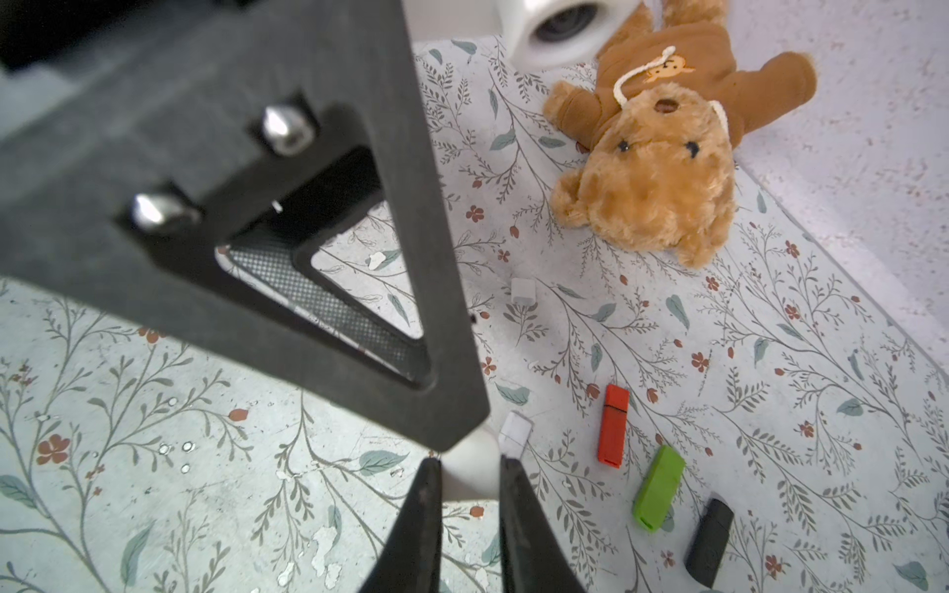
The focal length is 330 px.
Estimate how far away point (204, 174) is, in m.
0.044
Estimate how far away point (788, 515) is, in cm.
26.3
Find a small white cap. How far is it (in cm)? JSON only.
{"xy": [523, 291], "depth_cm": 28.1}
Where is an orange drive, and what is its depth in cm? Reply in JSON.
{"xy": [611, 425], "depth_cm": 25.4}
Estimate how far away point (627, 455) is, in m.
0.256
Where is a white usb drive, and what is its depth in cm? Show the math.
Position in the image: (475, 463)
Edges: (442, 464), (499, 462)
Span in pixels = √((499 − 442)² + (464 − 462)²) = 57 px
Physical span ≈ 1.6 cm
Depth = focal length × physical span ÷ span in pixels = 330 × 1.6 ÷ 57 = 9.3 cm
